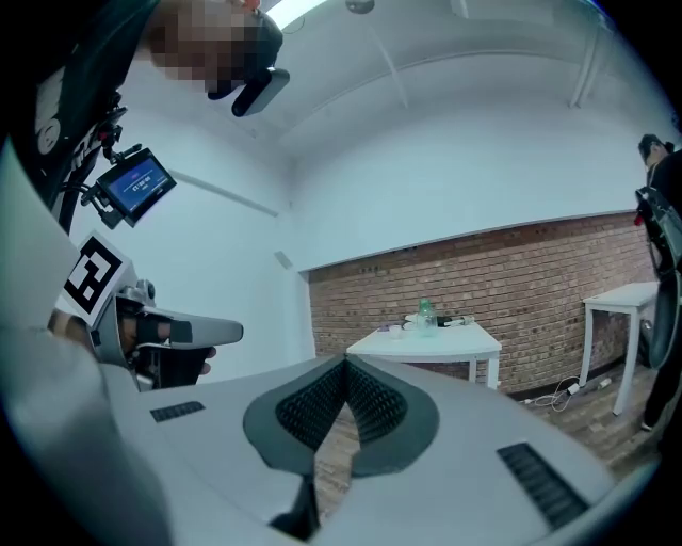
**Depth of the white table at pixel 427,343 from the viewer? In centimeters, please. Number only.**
81

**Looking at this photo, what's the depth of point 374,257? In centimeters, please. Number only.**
155

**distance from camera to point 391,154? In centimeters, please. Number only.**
138

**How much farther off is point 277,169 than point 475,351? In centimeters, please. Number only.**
129

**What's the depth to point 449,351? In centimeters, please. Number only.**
66

